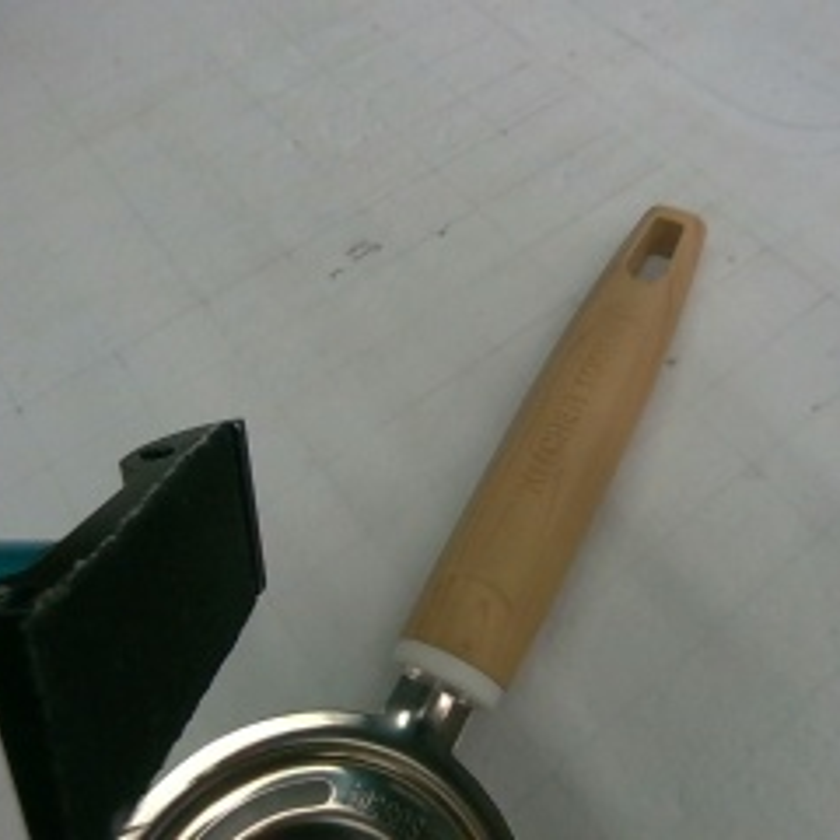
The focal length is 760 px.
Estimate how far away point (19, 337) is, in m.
0.186
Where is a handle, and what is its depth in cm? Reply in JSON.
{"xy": [502, 565], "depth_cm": 13.4}
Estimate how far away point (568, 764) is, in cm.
13.4
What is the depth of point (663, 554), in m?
0.153
